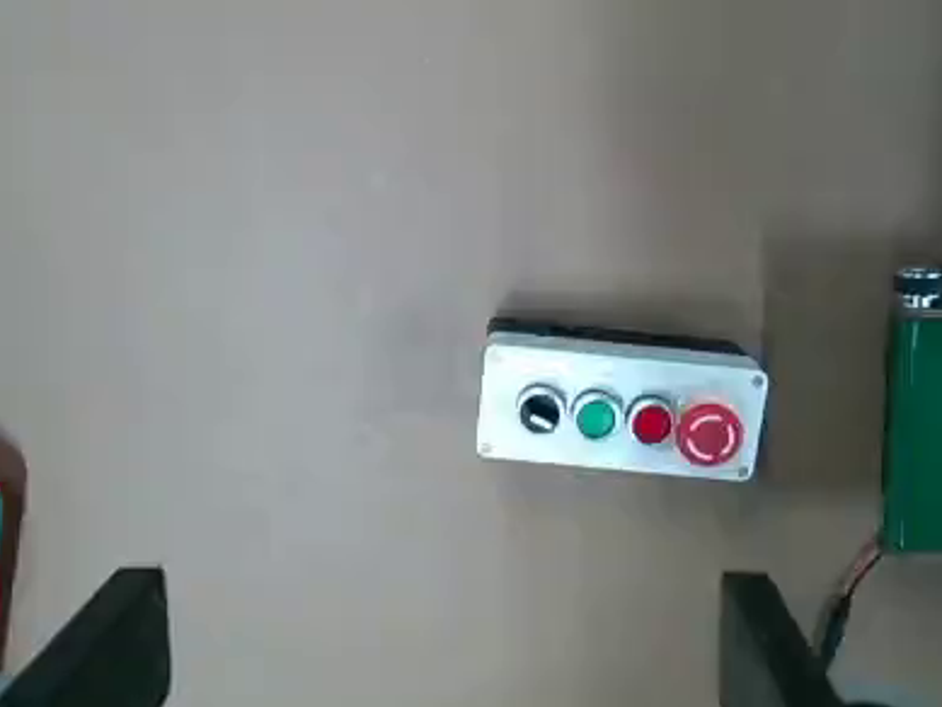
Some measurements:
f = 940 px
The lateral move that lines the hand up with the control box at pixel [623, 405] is 0.075 metres to the right.
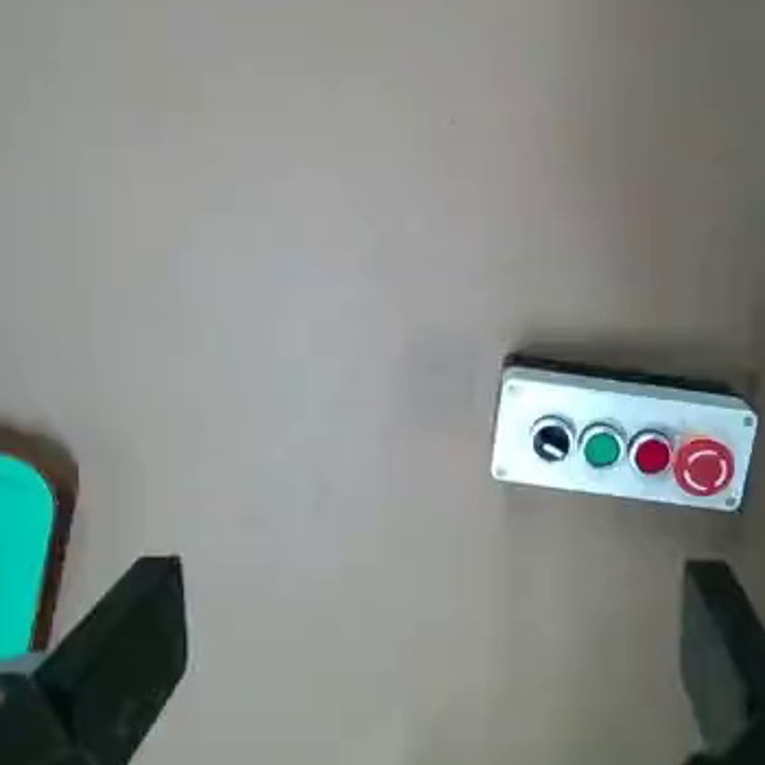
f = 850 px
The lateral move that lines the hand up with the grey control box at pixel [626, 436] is 0.095 metres to the right.
